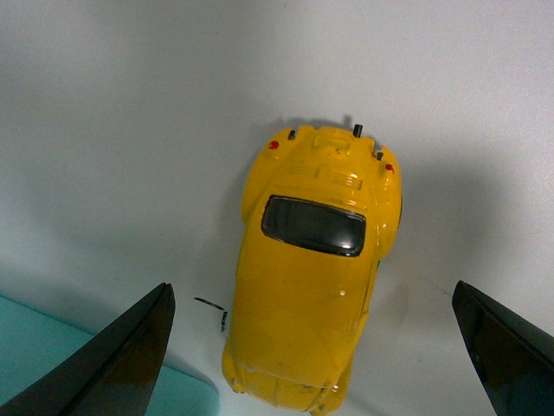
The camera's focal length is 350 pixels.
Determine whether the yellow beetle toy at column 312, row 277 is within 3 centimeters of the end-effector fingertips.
Yes
